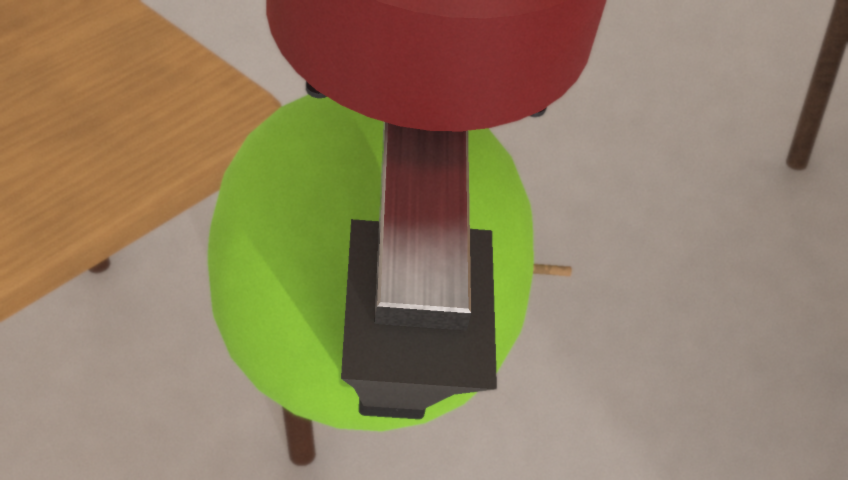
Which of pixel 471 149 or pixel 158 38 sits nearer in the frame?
pixel 471 149

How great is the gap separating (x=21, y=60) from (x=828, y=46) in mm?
931

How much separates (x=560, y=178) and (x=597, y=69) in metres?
0.242

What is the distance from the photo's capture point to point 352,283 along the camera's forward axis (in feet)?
0.621

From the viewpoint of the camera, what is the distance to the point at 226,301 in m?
0.252

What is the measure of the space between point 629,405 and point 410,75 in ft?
3.674

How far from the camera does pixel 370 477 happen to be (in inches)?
47.26

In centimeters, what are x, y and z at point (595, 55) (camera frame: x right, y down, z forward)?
(25.1, -27.0, 169.8)

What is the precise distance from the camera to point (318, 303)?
0.237 meters

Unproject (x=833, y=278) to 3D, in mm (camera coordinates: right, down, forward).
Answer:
(493, 46, 1395)

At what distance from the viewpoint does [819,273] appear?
1.401 m

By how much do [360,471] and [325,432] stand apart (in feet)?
0.204

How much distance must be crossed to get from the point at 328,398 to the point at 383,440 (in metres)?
0.998

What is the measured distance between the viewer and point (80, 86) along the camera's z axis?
2.998 feet

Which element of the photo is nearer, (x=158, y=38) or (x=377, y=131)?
(x=377, y=131)

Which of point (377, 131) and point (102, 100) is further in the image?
point (102, 100)

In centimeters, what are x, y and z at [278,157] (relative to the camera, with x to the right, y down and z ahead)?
(-3.1, -1.8, 24.7)

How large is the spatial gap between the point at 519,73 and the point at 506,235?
0.065 metres

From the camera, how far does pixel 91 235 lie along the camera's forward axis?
80.2 cm

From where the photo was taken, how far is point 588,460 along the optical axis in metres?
1.216

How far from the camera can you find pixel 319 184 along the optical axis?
24.0cm
